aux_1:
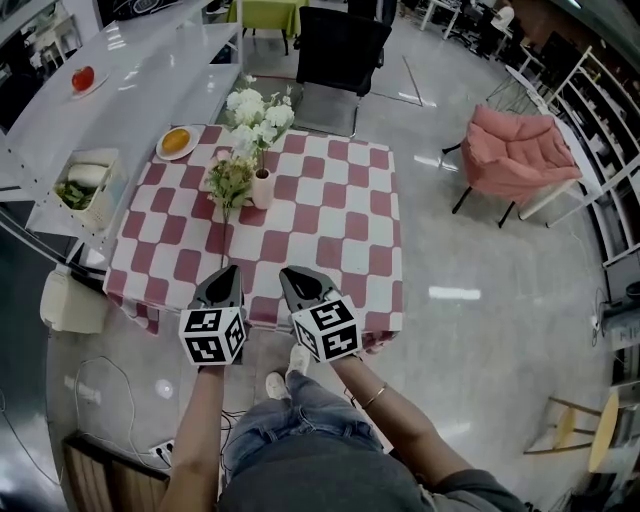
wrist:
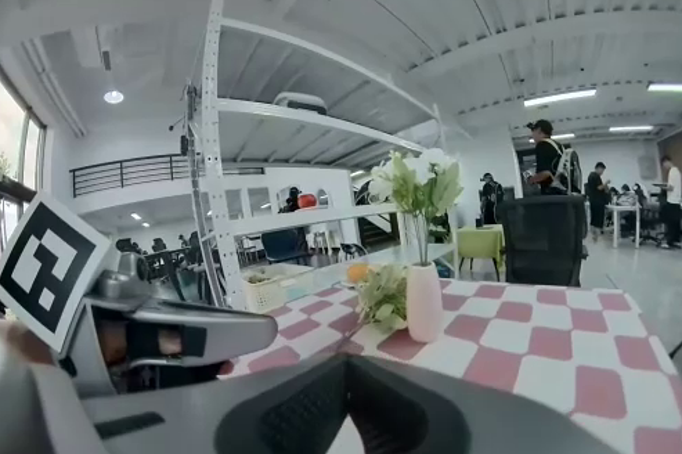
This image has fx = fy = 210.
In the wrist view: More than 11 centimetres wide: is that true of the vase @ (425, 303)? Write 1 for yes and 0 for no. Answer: 0
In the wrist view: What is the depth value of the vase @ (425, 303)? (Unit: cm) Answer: about 30.0 centimetres
